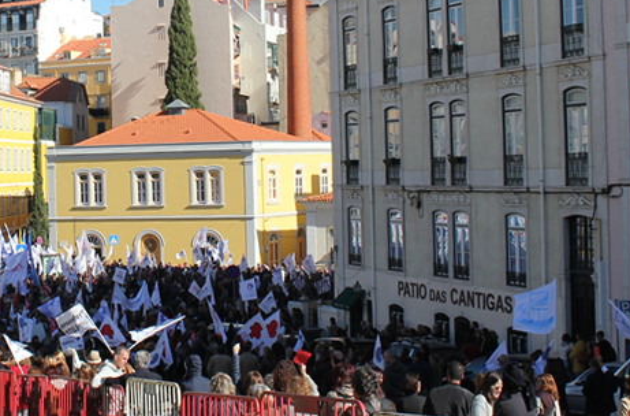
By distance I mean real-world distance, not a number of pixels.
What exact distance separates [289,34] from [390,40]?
1123 inches

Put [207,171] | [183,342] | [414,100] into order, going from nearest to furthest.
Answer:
[183,342]
[414,100]
[207,171]

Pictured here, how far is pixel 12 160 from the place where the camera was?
2487 inches

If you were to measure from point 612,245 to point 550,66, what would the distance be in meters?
4.62

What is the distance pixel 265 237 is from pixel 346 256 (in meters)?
19.0

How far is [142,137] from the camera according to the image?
181ft

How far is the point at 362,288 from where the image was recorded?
3428cm

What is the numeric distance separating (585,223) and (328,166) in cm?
3339

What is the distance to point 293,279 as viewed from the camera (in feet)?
125

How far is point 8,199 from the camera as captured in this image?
61837 millimetres

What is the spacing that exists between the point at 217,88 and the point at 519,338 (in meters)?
47.5

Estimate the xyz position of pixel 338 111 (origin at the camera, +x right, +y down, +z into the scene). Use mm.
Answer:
(745, -3137, 34911)

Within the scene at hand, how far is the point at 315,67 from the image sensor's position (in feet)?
233

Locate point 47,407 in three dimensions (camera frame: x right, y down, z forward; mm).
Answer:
(-3548, 2638, 14114)

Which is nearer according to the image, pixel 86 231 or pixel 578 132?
pixel 578 132

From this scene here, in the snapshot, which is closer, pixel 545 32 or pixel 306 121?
pixel 545 32

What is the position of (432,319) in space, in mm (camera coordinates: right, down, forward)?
(3294, 3134, 31189)

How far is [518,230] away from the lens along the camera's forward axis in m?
28.0

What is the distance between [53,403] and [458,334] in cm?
1626

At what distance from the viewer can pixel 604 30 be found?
25.1 m

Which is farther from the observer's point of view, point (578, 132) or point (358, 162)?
point (358, 162)

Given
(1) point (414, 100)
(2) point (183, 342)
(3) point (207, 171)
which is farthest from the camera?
(3) point (207, 171)

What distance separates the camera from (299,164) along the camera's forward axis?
56384 millimetres
